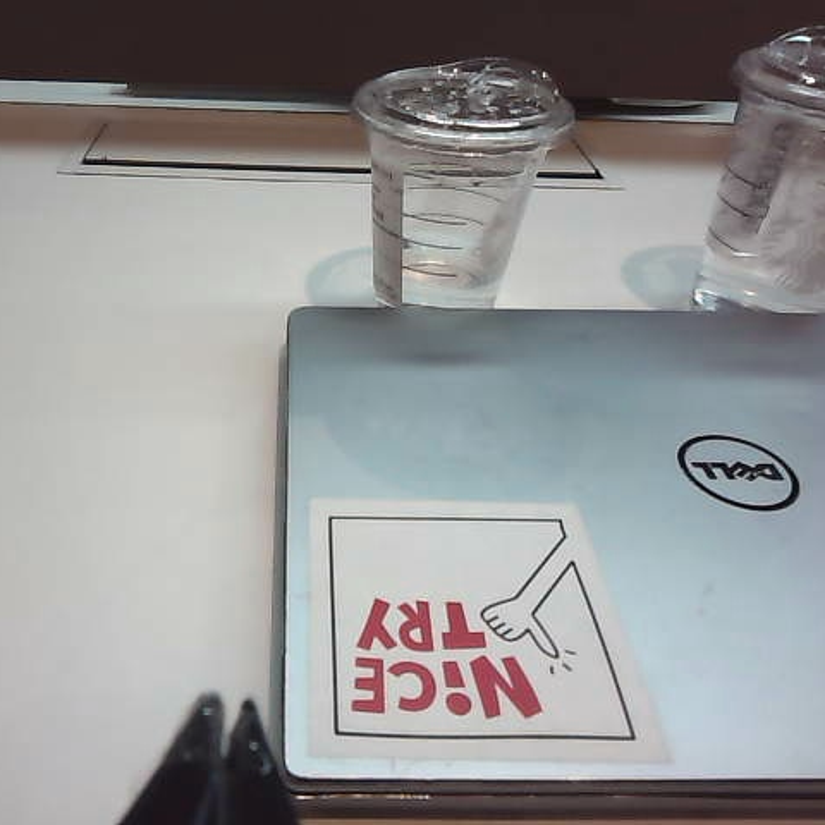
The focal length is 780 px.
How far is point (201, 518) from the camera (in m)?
0.285
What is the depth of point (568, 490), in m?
0.277
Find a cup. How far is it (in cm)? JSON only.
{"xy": [459, 133], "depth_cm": 31.5}
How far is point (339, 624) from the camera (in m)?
0.228
